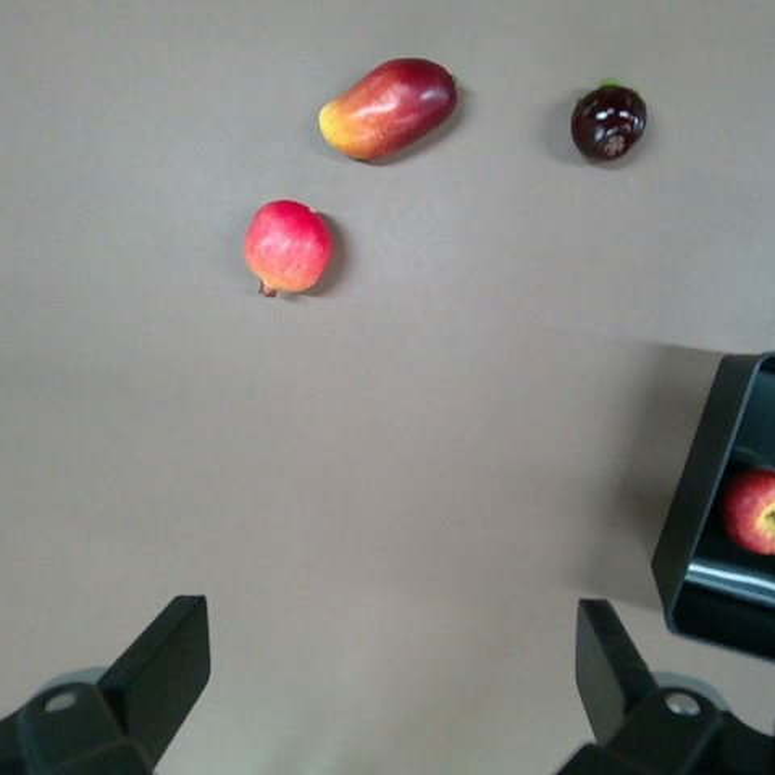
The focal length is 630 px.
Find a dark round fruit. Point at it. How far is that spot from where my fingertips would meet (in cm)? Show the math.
Where the fingertips would meet: pixel (392, 631), depth ≈ 16.4 cm
Dark round fruit: pixel (607, 125), depth ≈ 50.4 cm
Forward = object depth - fingertip depth = 50.4 - 16.4 = 34.0 cm
Right of the fingertips ≈ 15.3 cm
Down from the fingertips ≈ -28.0 cm
Straight-line distance = sqrt(forward^2 + right^2 + down^2) = sqrt(34.0^2 + 15.3^2 + (-28.0)^2) = 46.6 cm
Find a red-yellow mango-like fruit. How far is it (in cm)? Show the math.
Pixel: (402, 97)
Opposite edges: (332, 146), (446, 70)
Size in pixels = sqrt((446 - 332)^2 + (146 - 70)^2) = 137 px
Real size ≈ 11.6 cm
Distance = focal length * real size / size in pixels = 630 * 11.6 / 137 = 53.3 cm
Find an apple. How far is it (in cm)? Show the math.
Pixel: (766, 504)
Opposite edges: (767, 467), (767, 554)
Size in pixels = 554 - 467 = 87 px
Real size ≈ 7.4 cm
Distance = focal length * real size / size in pixels = 630 * 7.4 / 87 = 53.6 cm
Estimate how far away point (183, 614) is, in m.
0.137
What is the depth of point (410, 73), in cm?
51.4
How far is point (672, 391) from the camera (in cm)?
58.0
